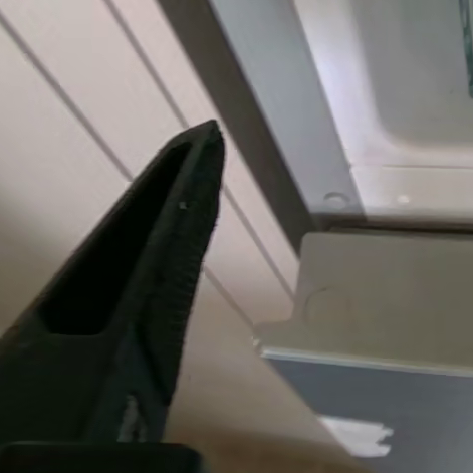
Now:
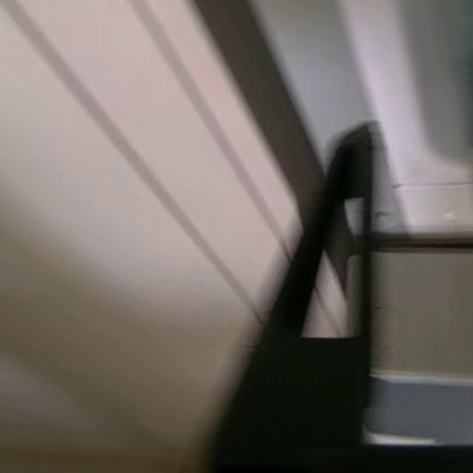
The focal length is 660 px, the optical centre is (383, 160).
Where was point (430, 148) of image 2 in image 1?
[381, 126]
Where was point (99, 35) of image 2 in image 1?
[53, 0]
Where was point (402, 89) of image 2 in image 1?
[352, 69]
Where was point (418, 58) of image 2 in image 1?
[368, 38]
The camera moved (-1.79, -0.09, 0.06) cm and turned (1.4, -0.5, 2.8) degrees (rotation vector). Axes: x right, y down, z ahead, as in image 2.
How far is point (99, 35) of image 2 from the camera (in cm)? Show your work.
Match in image 1: (53, 0)
Lens distortion: small
Corrected for the turn = (53, 0) rotated by (-1.4, 0.5, -2.8) degrees = (55, 34)
Parallax in x = 55 − 99 = -44 px
Pixels from centre = 55 − 383 = -328 px
Depth = (focal length × move right − pixels from centre × move ahead) / parallax = (660 × (-1.79) − (-328) × 0.06) / (-44) = (-1181.4 − (-19.68)) / (-44) = -1161.72 / (-44) = 26.4 cm
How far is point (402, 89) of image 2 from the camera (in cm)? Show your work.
Match in image 1: (352, 69)
Lens distortion: small
Corrected for the turn = (352, 69) rotated by (-1.4, 0.5, -2.8) degrees = (354, 87)
Parallax in x = 354 − 402 = -48 px
Pixels from centre = 354 − 383 = -29 px
Depth = (focal length × move right − pixels from centre × move ahead) / parallax = (660 × (-1.79) − (-29) × 0.06) / (-48) = (-1181.4 − (-1.74)) / (-48) = -1179.66 / (-48) = 24.6 cm
